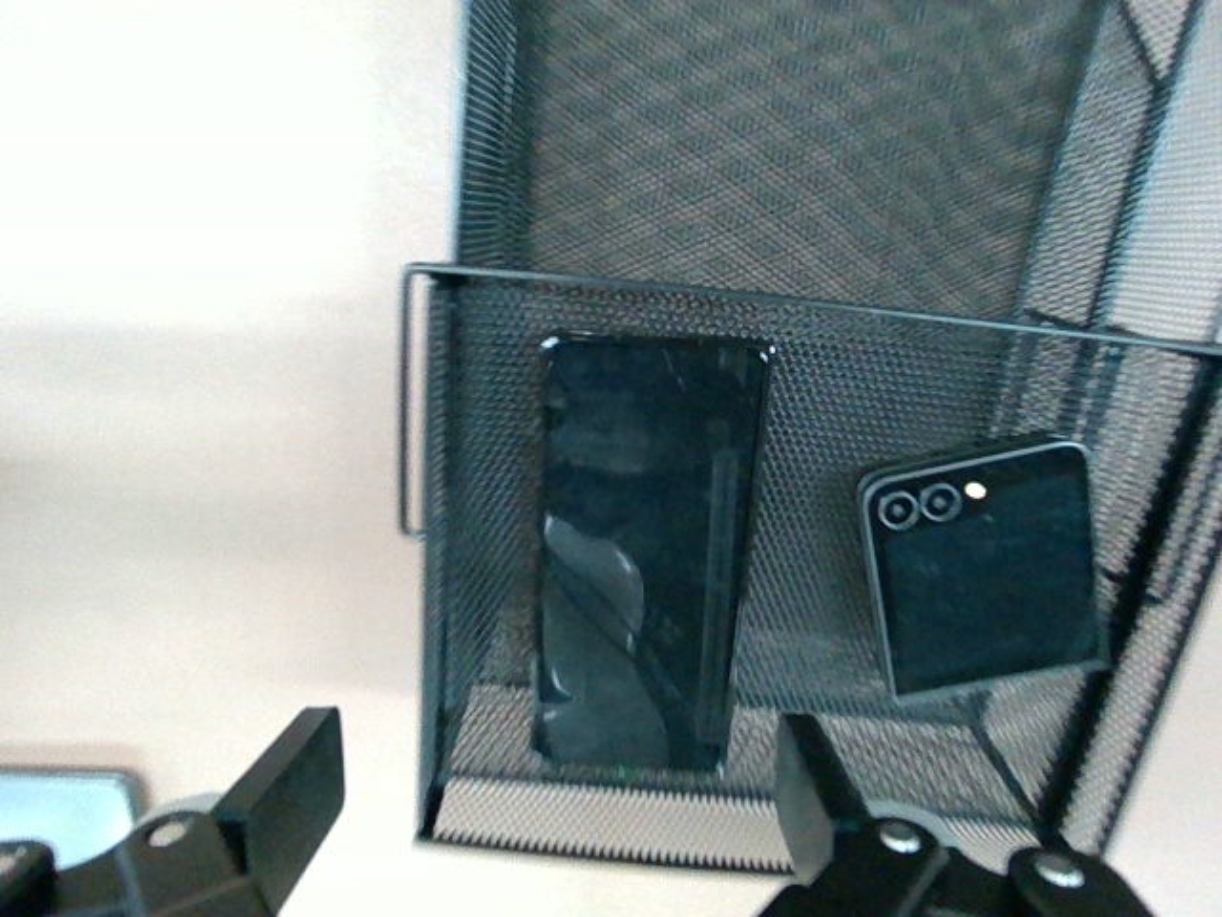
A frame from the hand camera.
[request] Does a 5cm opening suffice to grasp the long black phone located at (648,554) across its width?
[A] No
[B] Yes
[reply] [A] No
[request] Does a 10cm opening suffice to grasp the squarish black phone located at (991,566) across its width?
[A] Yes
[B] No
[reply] [A] Yes
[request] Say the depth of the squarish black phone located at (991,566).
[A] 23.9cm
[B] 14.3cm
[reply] [A] 23.9cm
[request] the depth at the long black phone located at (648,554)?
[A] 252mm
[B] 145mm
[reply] [A] 252mm
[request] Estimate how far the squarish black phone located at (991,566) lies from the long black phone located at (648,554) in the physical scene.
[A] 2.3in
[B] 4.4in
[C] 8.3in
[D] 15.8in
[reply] [B] 4.4in
